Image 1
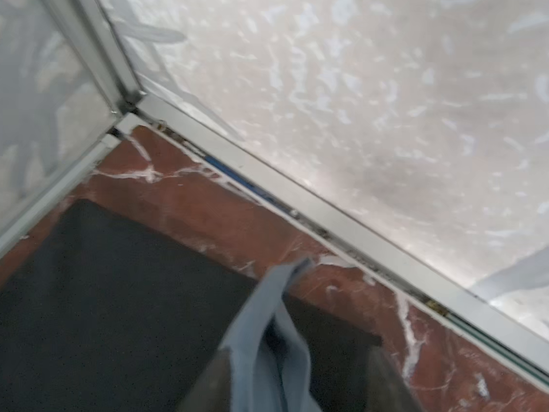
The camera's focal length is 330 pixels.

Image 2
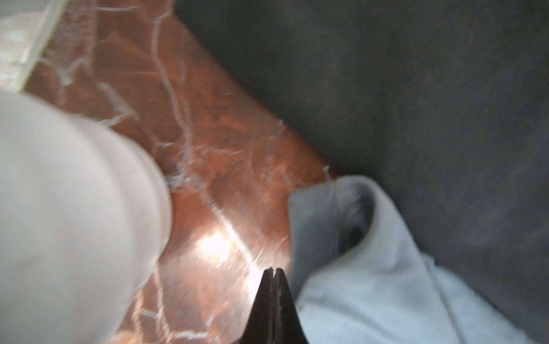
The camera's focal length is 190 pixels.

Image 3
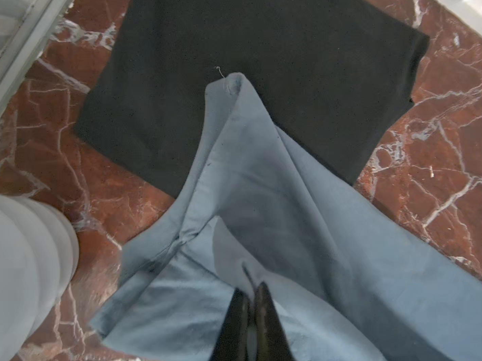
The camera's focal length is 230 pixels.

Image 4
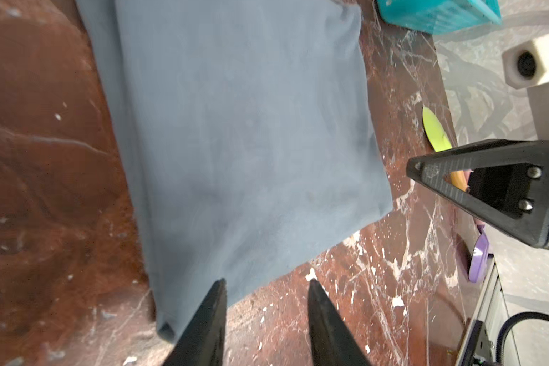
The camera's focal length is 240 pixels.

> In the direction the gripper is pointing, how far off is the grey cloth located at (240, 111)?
The forward offset of the grey cloth located at (240, 111) from the gripper's fingertips along the approach axis is 0.08 metres.
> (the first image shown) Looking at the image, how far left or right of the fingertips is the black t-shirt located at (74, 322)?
Centering the tool tip on the black t-shirt located at (74, 322) calls for a sideways translation of 0.14 metres to the left.
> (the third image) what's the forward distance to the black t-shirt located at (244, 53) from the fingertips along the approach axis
The black t-shirt located at (244, 53) lies ahead of the gripper tips, along the gripper axis, by 0.16 metres.
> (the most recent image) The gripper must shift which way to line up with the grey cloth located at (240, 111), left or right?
In the photo, the grey cloth located at (240, 111) is found to the left of the gripper.
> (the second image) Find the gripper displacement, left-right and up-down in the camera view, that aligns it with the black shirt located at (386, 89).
To line the gripper up with the black shirt located at (386, 89), it should move 0.05 metres to the right and 0.08 metres up.
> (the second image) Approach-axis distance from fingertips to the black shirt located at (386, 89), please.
Projected onto the approach axis, the distance from the fingertips to the black shirt located at (386, 89) comes to 0.02 metres.
